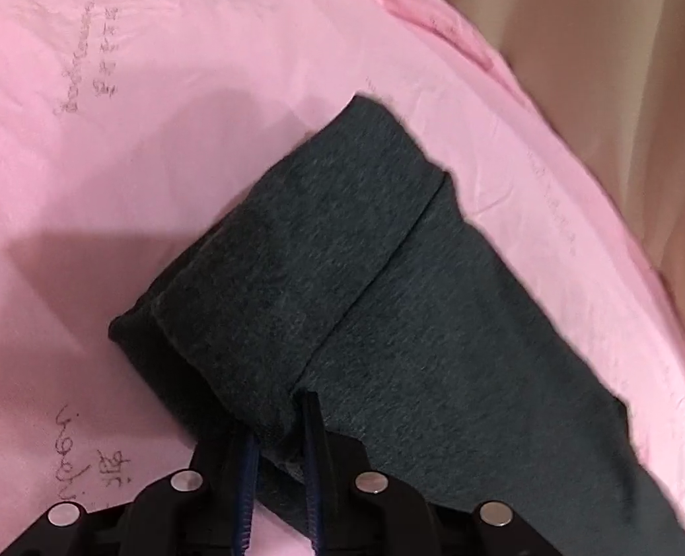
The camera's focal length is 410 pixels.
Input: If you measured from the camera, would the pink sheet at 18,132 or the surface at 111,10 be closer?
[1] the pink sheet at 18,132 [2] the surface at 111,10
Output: 1
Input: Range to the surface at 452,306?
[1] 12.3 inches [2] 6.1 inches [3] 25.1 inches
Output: 2
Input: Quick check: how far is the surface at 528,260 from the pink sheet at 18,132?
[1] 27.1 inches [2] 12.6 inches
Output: 2
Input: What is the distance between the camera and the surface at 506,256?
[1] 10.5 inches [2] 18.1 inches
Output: 1
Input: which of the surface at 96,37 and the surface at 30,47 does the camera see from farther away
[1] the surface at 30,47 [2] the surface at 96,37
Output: 2
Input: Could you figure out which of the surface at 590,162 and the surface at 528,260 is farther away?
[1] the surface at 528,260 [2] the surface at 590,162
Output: 2
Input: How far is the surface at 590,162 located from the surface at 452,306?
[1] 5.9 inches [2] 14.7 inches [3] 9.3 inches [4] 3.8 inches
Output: 2
